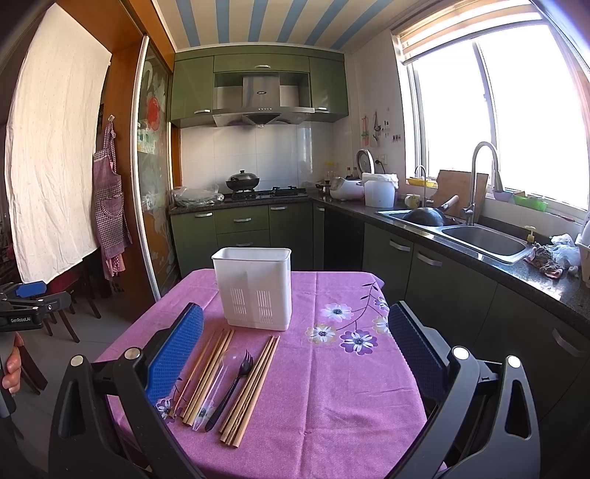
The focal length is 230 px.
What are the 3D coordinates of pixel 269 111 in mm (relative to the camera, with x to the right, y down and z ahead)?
(-212, -1189, 1804)

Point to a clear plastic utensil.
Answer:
[213,393]

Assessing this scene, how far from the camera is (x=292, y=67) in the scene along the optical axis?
175.1 cm

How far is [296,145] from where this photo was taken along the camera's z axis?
2384 millimetres

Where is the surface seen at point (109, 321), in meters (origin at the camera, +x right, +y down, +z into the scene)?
(-1.604, 0.684, 1.414)

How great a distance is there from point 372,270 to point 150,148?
1753 millimetres

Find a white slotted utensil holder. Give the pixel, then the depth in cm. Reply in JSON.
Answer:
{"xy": [254, 289], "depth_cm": 40.9}

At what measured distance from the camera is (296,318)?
479 mm

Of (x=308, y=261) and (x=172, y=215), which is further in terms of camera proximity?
(x=308, y=261)

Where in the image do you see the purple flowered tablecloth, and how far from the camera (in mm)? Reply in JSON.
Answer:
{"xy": [332, 387], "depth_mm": 294}

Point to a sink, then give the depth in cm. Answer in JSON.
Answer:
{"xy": [476, 236], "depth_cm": 83.3}

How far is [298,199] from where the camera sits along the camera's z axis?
198.7 cm

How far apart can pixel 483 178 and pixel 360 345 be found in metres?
1.12

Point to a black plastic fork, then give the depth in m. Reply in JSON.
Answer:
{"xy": [232, 387], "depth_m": 0.293}

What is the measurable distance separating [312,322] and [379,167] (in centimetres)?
172.8

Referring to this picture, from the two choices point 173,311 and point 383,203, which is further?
point 383,203

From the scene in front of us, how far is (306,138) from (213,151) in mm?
1049

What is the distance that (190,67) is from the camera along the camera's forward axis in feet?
5.00

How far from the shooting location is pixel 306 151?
7.970 feet

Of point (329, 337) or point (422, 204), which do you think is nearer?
point (329, 337)

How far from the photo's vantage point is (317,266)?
2.11 meters

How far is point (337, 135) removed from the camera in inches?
92.24
